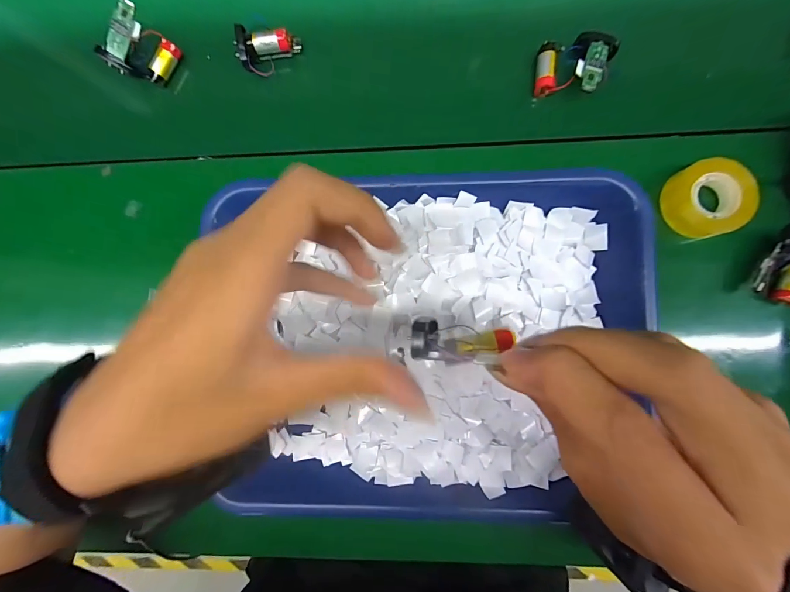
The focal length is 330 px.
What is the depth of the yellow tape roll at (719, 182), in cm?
26.1
